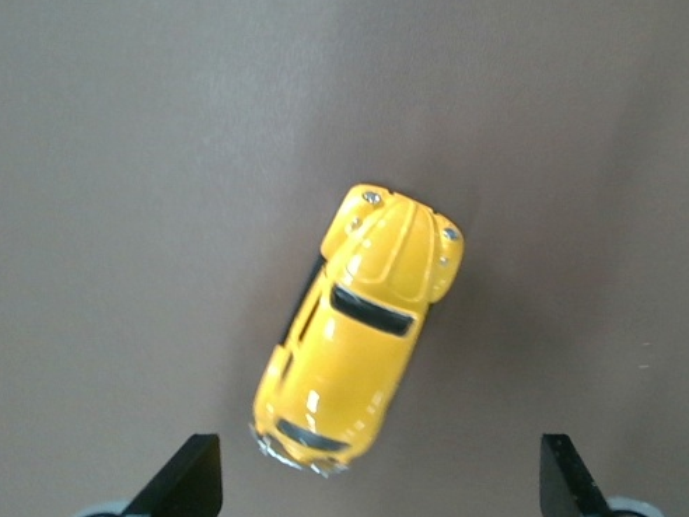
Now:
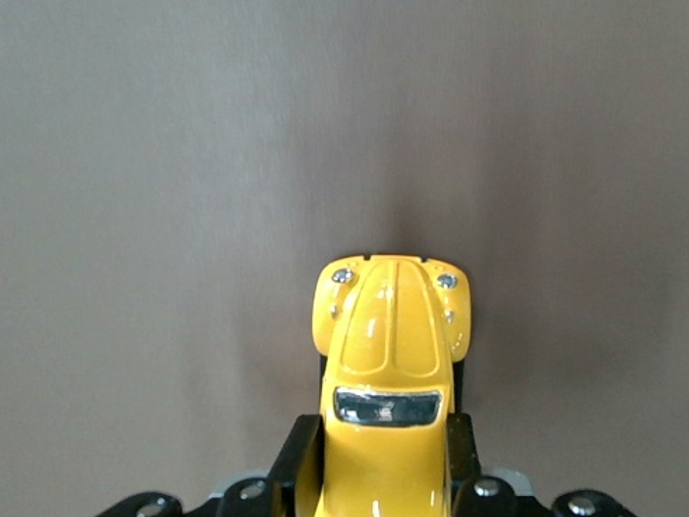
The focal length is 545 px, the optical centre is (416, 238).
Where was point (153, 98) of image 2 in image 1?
[209, 140]
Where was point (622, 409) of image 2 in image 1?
[507, 490]
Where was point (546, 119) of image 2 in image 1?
[517, 252]
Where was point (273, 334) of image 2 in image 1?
[248, 355]
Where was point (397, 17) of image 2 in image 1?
[426, 138]
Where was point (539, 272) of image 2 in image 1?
[475, 367]
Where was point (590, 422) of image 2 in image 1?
[479, 494]
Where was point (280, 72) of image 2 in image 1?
[320, 152]
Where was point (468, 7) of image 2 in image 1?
[483, 148]
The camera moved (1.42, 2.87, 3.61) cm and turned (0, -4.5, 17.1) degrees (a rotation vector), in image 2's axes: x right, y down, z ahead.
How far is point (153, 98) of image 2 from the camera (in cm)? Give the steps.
Same point in image 1: (209, 140)
Lens distortion: small
Without the rotation = (209, 140) rotated by (0, 4.5, -17.1) degrees = (237, 200)
Parallax in y = 200 - 98 = 102 px
Pixels from centre = 200 - 238 = -38 px
Depth = (focal length * move down - pixels from centre * move ahead) / parallax = (545 * 2.87 - (-38) * 3.61) / 102 = (1564.15 - (-137.18)) / 102 = 1701.33 / 102 = 16.7 cm
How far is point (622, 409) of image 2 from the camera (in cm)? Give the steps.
Same point in image 1: (507, 490)
Lens distortion: small
Without the rotation = (507, 490) rotated by (0, 4.5, -17.1) degrees = (623, 450)
Parallax in y = 450 - 409 = 41 px
Pixels from centre = 450 - 238 = 212 px
Depth = (focal length * move down - pixels from centre * move ahead) / parallax = (545 * 2.87 - 212 * 3.61) / 41 = (1564.15 - 765.32) / 41 = 798.83 / 41 = 19.5 cm
